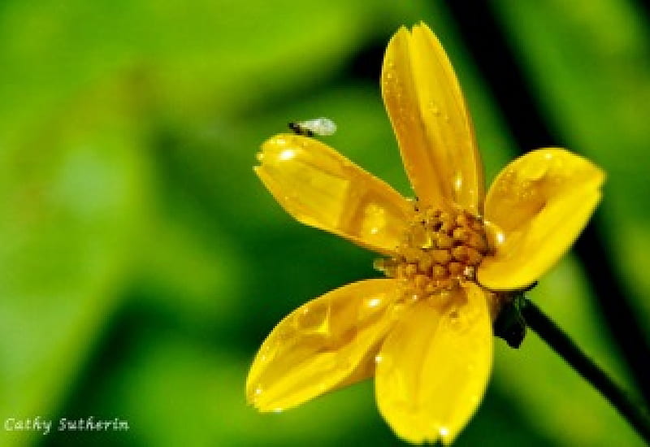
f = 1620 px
Physically, the yellow petal at x=431, y=121 is about 1 centimeter in length.
